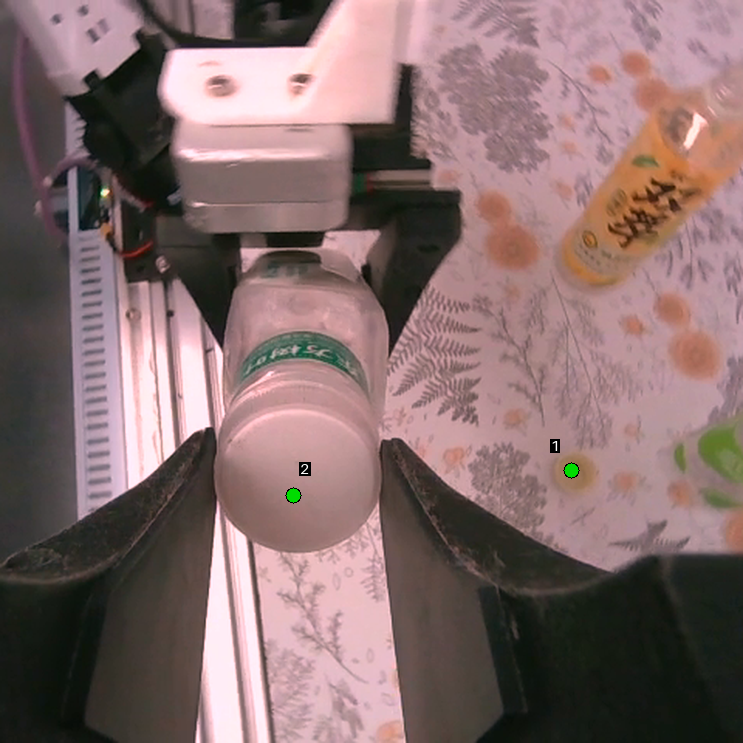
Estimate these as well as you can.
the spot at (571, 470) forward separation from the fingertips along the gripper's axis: 165 millimeters
